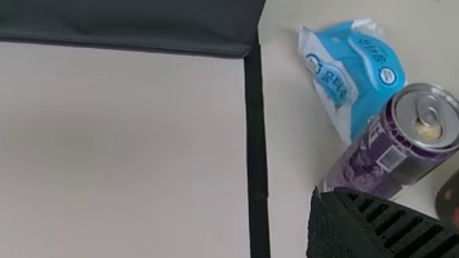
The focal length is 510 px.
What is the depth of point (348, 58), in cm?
47.5
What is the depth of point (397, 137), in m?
0.340
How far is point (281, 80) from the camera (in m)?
0.529
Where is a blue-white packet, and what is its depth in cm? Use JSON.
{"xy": [356, 69], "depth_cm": 47.0}
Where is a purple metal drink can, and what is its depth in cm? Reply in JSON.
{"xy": [419, 129], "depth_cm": 33.9}
